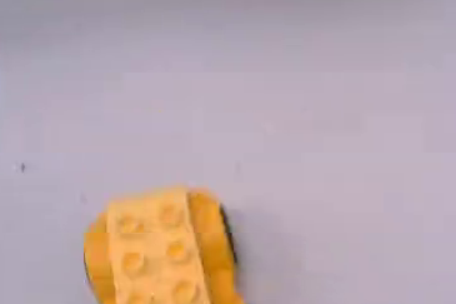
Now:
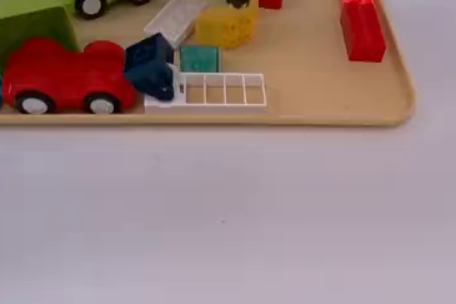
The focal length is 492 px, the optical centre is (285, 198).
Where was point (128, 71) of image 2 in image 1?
out of view
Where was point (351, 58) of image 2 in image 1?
out of view
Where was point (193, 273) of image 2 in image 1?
[195, 20]
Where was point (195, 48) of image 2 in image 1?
out of view
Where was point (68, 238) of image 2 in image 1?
[62, 10]
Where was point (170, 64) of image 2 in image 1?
out of view
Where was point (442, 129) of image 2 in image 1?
out of view
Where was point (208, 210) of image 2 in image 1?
out of view
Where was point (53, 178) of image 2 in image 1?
out of view
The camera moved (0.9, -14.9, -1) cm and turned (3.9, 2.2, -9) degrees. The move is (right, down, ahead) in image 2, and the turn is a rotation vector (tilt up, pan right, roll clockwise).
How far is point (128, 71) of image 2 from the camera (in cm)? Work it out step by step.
In image 1: out of view, so can't triangulate
Depth ~ 35.8 cm
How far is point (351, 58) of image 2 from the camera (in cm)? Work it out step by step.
In image 1: out of view, so can't triangulate
Depth ~ 46.0 cm
